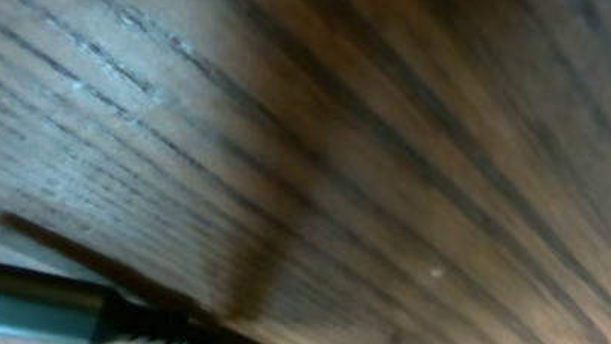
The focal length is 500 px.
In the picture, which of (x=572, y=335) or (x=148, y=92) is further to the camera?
(x=572, y=335)

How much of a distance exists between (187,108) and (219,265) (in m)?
0.03

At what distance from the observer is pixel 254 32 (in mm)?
51

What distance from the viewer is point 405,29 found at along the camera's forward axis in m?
0.05

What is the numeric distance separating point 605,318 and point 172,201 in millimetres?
73

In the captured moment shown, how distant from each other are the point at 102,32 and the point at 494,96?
0.04m

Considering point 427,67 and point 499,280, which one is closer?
point 427,67

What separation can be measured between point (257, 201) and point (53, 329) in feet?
0.13

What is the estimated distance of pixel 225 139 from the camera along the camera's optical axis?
0.06 meters

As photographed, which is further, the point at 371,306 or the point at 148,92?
the point at 371,306

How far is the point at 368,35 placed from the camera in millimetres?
50

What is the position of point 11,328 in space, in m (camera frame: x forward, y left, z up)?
(0.074, 0.045, -0.024)

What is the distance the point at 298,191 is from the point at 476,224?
0.03 m

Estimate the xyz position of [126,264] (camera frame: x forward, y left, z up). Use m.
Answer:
(0.081, 0.030, -0.015)

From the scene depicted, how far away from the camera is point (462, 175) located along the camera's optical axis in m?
0.06

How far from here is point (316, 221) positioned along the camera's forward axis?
69mm

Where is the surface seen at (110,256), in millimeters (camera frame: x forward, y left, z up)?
(80, 32, -14)

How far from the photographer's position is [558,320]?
0.267 ft

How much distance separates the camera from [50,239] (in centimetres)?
7.8

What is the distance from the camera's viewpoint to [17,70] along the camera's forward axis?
5.7cm

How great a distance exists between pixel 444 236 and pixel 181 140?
0.04m
